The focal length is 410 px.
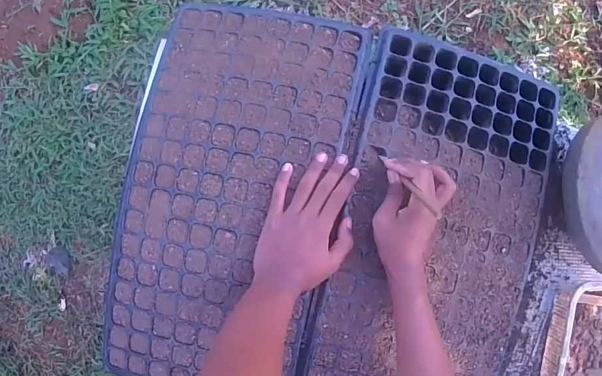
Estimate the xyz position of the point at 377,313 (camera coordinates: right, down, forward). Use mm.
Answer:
(92, 152, 468)

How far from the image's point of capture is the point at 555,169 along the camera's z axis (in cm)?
52.2

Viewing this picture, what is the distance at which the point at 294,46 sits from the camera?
0.503 meters

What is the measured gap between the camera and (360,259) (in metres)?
0.482

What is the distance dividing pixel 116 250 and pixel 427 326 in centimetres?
39.5

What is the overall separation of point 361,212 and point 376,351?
17.6 cm

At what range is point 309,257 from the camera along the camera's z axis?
1.468ft

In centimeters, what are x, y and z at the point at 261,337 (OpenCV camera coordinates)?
(-3.4, 12.0, 31.1)

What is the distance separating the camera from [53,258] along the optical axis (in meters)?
1.294

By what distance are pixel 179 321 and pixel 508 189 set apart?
0.460m

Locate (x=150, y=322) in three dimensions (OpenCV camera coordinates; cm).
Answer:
(-20.0, 16.8, 48.0)

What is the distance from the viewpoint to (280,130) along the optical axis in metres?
0.494

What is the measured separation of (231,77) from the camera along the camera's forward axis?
50.1 centimetres

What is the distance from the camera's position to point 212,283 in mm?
480

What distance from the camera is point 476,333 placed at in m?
0.464

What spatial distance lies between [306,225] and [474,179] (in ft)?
0.732
